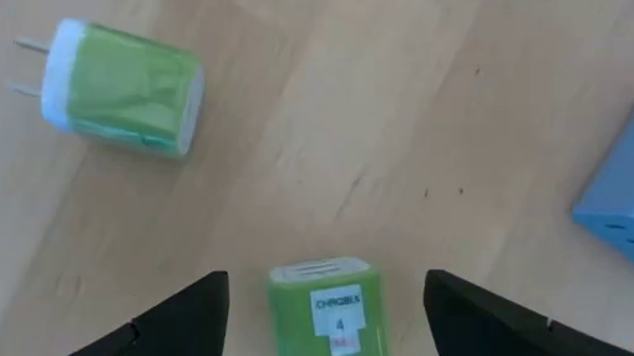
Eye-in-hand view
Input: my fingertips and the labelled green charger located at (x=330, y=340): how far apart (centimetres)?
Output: 1.4 centimetres
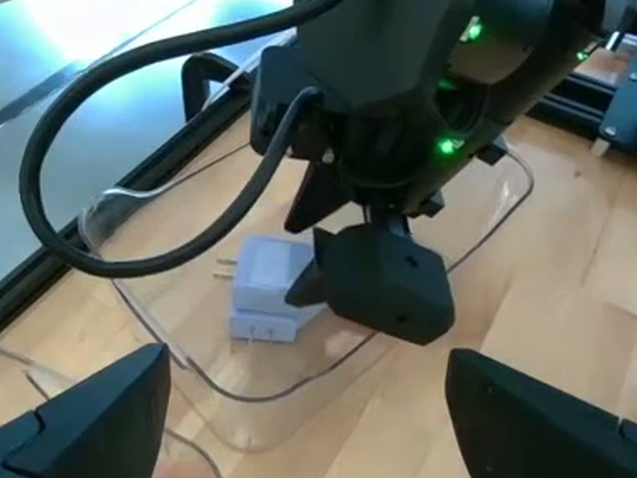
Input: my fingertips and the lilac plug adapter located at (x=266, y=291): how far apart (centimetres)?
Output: 24.7 centimetres
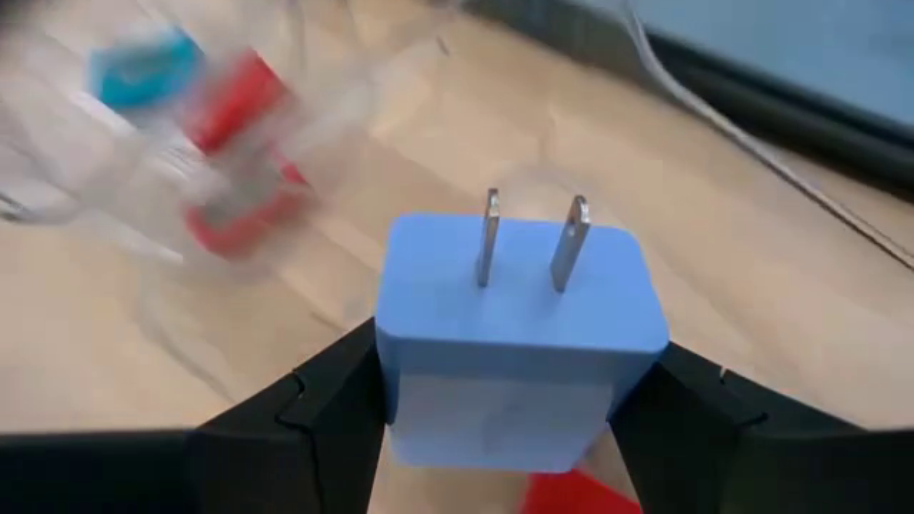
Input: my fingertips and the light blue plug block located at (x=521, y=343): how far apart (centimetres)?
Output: 3.4 centimetres
